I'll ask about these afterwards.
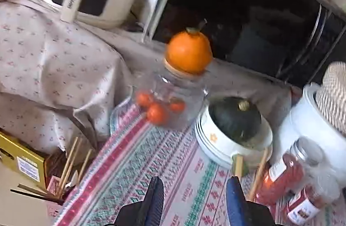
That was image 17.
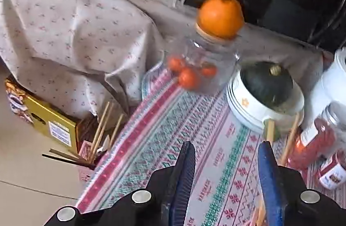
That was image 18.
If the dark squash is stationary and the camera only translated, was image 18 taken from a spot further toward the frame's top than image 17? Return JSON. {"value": "no"}
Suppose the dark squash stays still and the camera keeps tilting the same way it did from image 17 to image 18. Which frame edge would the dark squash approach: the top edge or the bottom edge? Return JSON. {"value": "the top edge"}
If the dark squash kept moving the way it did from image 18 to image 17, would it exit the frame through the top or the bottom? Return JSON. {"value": "the bottom"}
